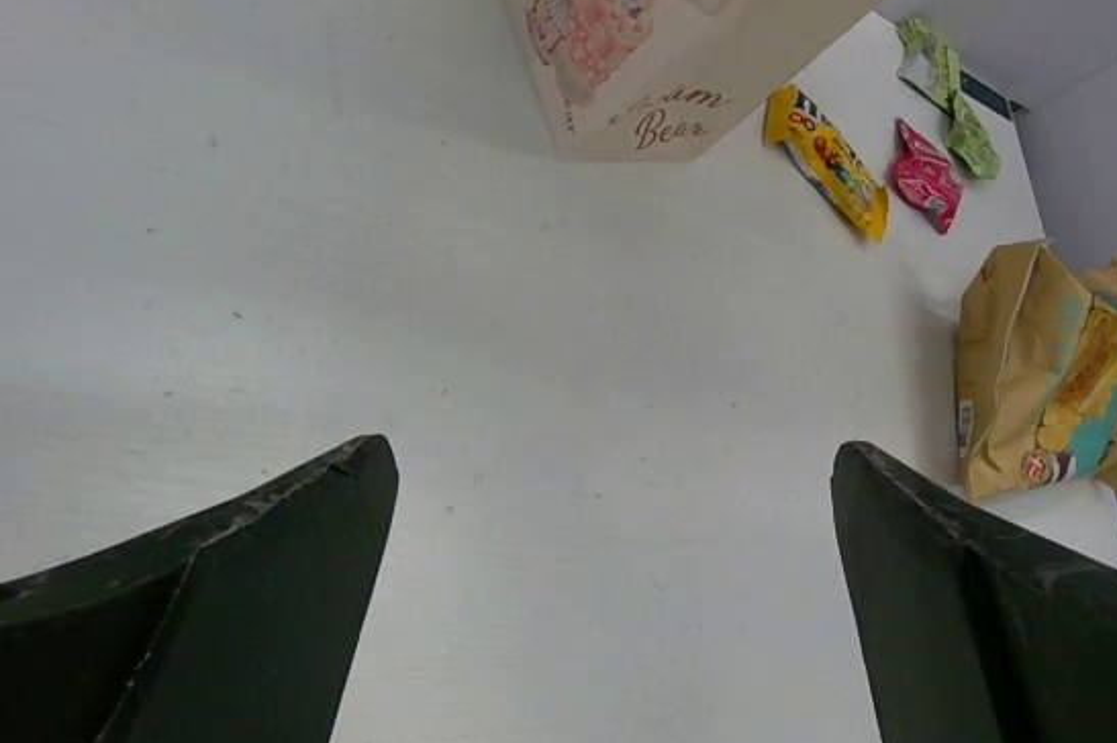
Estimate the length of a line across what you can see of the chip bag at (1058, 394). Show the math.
Real size: about 16.8 cm
Edges: (1054, 257), (1061, 479)
Size in the image = sqrt((1061 - 1054)^2 + (479 - 257)^2) = 222 px
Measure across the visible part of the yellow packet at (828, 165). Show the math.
Real size: about 3.9 cm
Edges: (812, 182), (847, 146)
Size in the image = sqrt((847 - 812)^2 + (182 - 146)^2) = 50 px
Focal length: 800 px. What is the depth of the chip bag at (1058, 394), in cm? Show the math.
Distance = focal length * real size / size in the image = 800 * 16.8 / 222 = 60.5 cm
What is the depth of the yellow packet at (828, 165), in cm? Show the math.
Distance = focal length * real size / size in the image = 800 * 3.9 / 50 = 62.4 cm
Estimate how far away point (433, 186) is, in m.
0.412
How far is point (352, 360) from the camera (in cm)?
35.8
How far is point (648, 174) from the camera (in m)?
0.511
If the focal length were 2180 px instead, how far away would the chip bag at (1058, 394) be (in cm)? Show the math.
Distance = focal length * real size / size in the image = 2180 * 16.8 / 222 = 165.0 cm
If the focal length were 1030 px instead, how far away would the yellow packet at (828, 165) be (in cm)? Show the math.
Distance = focal length * real size / size in the image = 1030 * 3.9 / 50 = 80.3 cm
